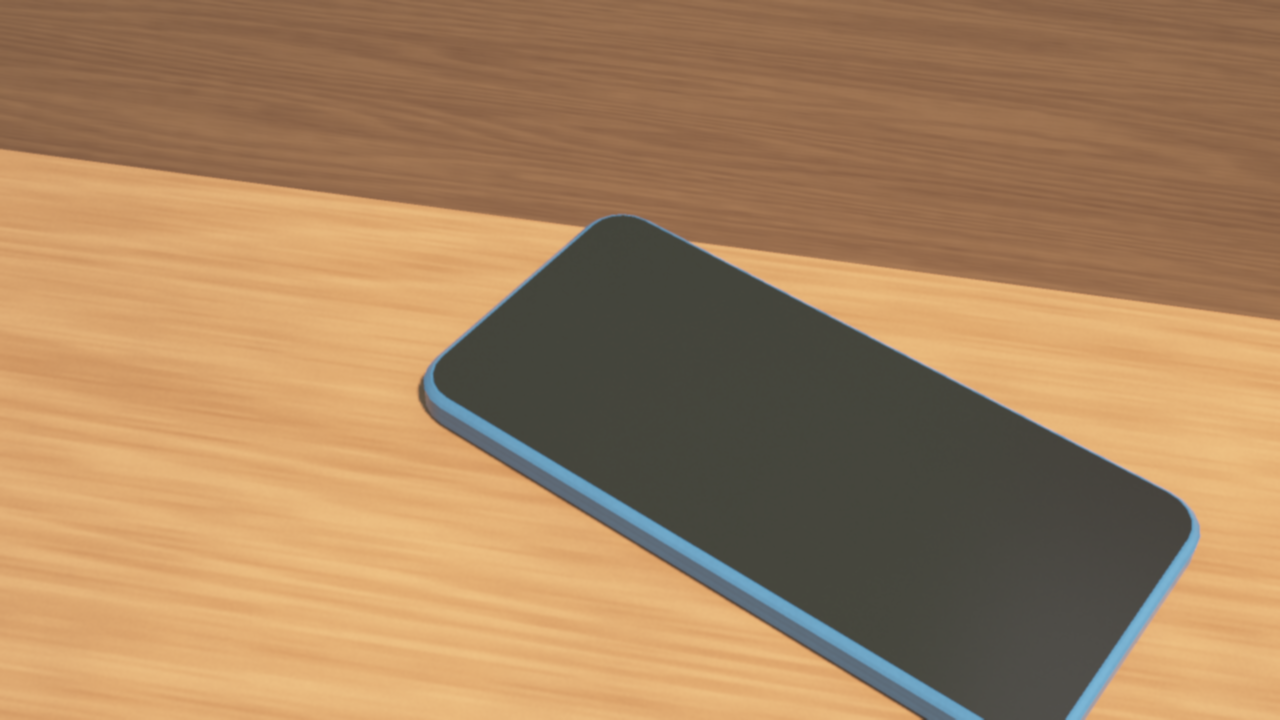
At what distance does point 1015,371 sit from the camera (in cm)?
40.0

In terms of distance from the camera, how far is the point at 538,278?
404mm

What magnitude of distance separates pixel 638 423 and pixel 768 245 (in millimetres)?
1120

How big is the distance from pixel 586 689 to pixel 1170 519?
0.121m

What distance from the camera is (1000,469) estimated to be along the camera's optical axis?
0.370m

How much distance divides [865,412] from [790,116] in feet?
4.082

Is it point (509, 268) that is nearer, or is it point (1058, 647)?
point (1058, 647)

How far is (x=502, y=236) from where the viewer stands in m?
0.426

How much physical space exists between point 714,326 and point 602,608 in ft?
0.241

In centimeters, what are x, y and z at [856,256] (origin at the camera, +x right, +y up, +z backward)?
(17.6, 8.4, -147.9)

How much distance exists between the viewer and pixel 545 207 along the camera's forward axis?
4.956 ft

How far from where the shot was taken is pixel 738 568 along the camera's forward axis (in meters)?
0.351

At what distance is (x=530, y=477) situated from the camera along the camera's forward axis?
374 millimetres

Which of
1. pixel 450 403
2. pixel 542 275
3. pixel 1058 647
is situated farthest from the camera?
pixel 542 275

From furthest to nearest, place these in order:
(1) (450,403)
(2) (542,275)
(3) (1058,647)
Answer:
(2) (542,275)
(1) (450,403)
(3) (1058,647)

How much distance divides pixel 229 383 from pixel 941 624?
0.523 ft

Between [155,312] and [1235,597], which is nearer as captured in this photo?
[1235,597]

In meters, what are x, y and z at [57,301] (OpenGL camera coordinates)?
(-0.130, 0.013, -0.407)

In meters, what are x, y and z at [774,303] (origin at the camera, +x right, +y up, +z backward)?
(0.030, 0.012, -0.401)

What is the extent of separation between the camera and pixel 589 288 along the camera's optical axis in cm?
40.3

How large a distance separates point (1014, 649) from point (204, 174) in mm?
1283

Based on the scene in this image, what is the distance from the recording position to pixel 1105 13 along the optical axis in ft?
5.633
